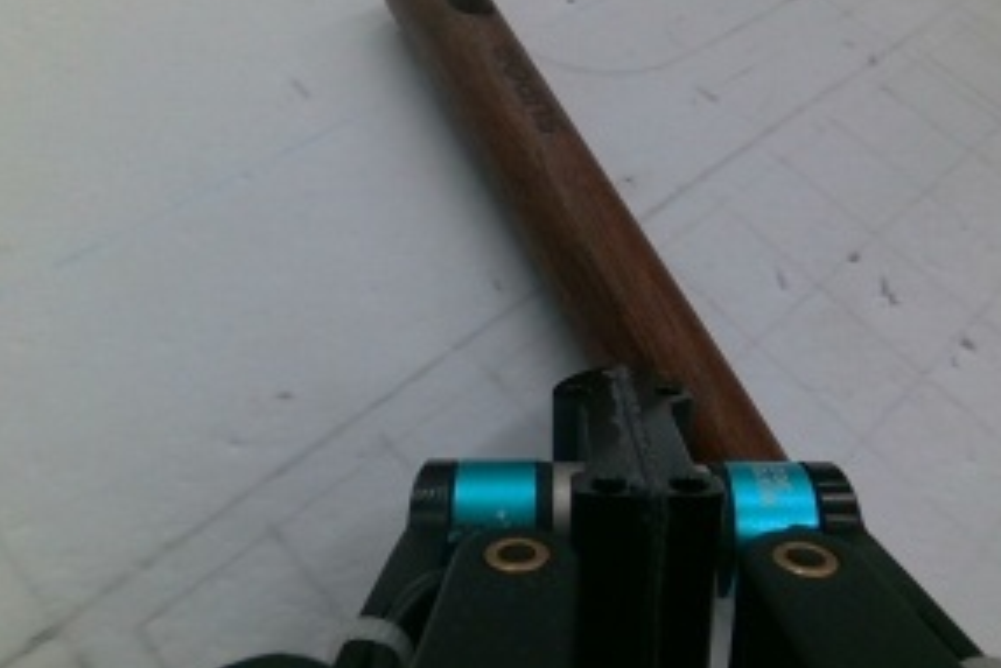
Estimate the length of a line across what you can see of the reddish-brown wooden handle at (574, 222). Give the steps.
Physical size ~ 1.5 cm
Edges: (529, 253), (617, 195)
Apparent size = sqrt((617 - 529)**2 + (253 - 195)**2) = 105 px
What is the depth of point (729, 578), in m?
0.079
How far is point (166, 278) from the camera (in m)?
0.121
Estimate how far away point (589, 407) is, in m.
0.088
